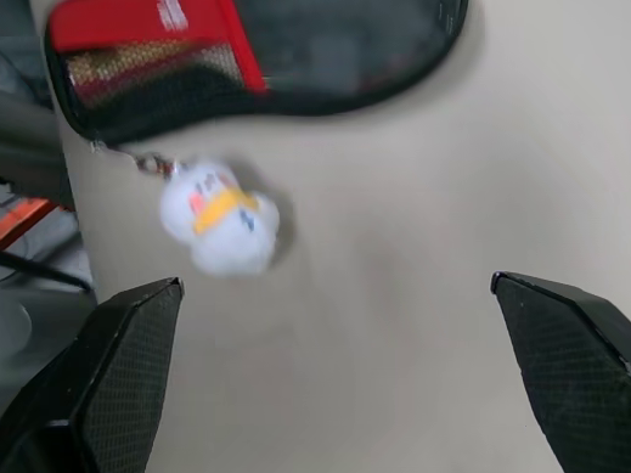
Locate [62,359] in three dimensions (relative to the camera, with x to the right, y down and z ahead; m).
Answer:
(-0.036, 0.017, 0.065)

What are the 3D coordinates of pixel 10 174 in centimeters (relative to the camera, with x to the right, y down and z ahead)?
(-36.6, -7.5, 55.4)

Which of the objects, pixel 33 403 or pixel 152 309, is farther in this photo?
pixel 152 309

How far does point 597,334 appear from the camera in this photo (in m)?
0.07

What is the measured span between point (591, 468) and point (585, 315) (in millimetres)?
23

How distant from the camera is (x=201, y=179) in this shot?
0.25 m

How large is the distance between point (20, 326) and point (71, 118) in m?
0.23

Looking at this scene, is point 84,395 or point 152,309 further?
point 152,309

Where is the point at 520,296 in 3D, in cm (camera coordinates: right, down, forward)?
(4.0, 1.2, 9.6)

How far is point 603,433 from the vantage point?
70 millimetres

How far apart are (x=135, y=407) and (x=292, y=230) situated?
20.2 centimetres

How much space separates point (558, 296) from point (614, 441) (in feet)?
0.08

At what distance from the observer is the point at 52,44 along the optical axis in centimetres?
29.2

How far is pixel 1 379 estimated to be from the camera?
0.39 meters

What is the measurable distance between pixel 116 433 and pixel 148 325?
0.065 ft

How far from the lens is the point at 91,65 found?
288mm

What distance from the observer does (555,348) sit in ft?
0.27

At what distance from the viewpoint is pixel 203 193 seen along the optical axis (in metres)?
0.24

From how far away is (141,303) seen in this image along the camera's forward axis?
3.10 inches

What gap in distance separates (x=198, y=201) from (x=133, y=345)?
175 millimetres
